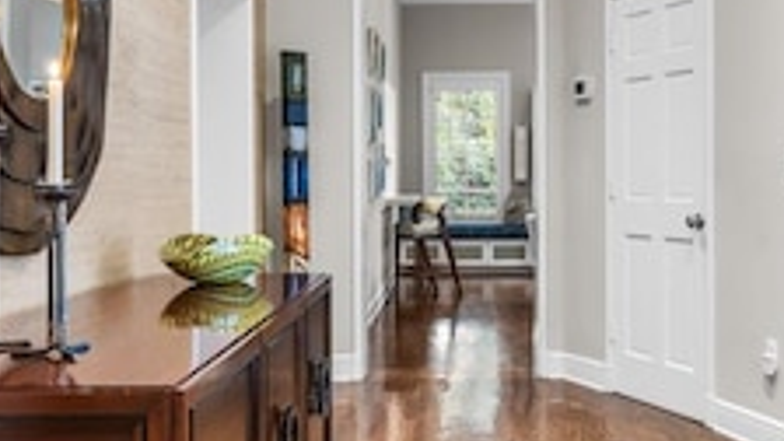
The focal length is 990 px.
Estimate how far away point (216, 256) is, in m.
2.67
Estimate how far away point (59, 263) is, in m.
1.62
